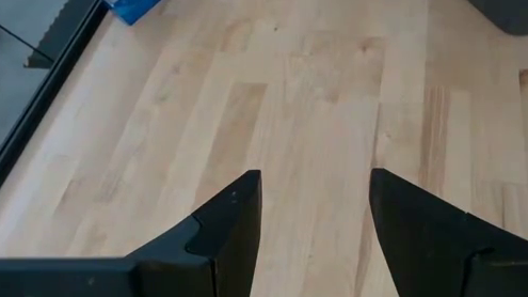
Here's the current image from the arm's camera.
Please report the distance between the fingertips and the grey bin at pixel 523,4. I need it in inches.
Approximately 14.5 in.

